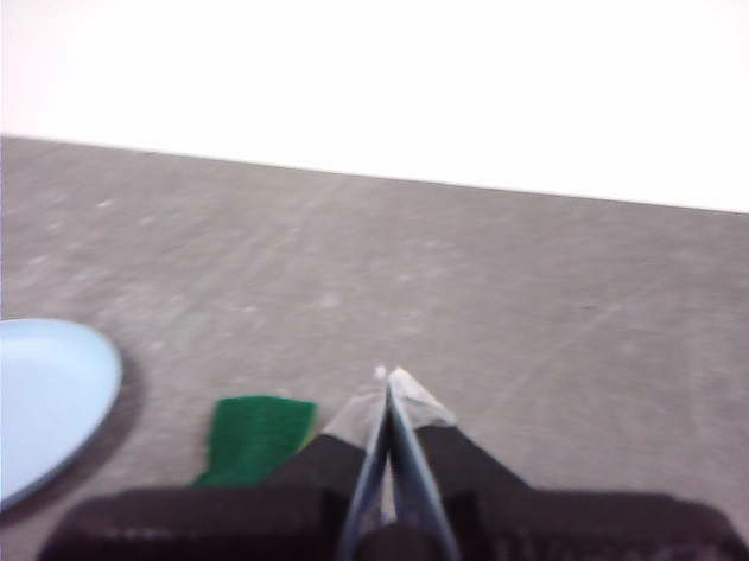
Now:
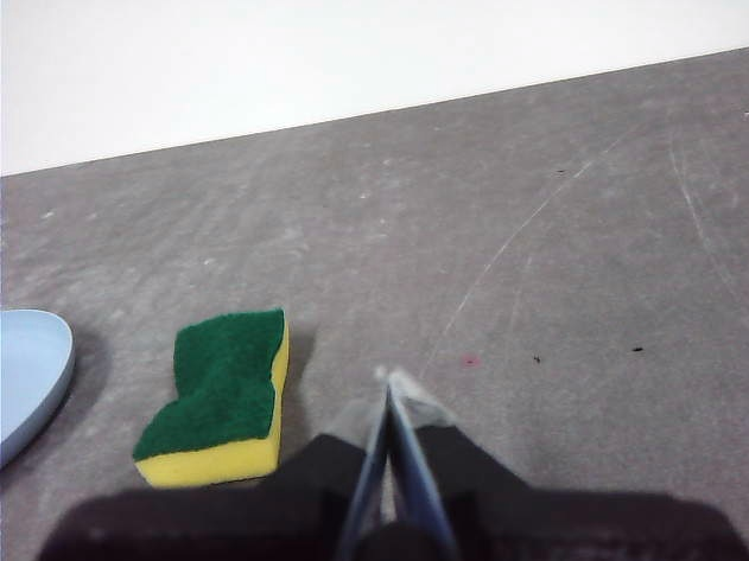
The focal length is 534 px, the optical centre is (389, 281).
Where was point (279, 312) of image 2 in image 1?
[310, 405]
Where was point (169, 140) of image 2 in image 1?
[229, 153]
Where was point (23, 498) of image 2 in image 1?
[50, 526]
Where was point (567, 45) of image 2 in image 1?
[622, 170]
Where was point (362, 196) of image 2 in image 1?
[402, 277]
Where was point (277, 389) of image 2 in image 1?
hidden
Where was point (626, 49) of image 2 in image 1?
[675, 188]
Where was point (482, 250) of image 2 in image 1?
[501, 377]
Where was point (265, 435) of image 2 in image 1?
hidden
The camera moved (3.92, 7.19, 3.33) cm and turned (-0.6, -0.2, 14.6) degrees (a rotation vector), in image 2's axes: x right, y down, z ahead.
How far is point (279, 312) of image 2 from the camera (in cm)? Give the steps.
Match in image 1: (310, 405)
Lens distortion: small
Corrected for the turn = (310, 405) rotated by (0.6, 0.2, -14.6) degrees = (345, 415)
Parallax in y = 415 − 312 = 103 px
Pixels from centre = 415 − 281 = 134 px
Depth = (focal length × move down − pixels from centre × move ahead) / parallax = (534 × 7.19 − 134 × 3.33) / 103 = (3839.46 − 446.22) / 103 = 3393.24 / 103 = 32.9 cm
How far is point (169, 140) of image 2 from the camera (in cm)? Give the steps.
Match in image 1: (229, 153)
Lens distortion: small
Corrected for the turn = (229, 153) rotated by (0.6, 0.2, -14.6) degrees = (203, 192)
Parallax in y = 192 − 140 = 52 px
Pixels from centre = 192 − 281 = -89 px
Depth = (focal length × move down − pixels from centre × move ahead) / parallax = (534 × 7.19 − (-89) × 3.33) / 52 = (3839.46 − (-296.37)) / 52 = 4135.83 / 52 = 79.5 cm
